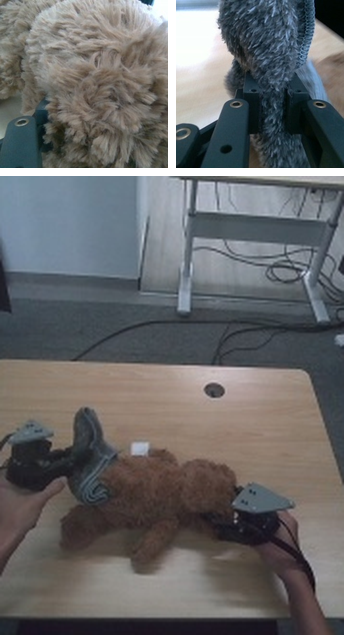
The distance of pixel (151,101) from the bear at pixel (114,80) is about 0.02 m.
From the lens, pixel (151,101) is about 0.06 m away.
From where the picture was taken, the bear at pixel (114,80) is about 0.06 m away.
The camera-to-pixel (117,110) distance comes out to 0.06 m.
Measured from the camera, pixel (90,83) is 0.07 m away.
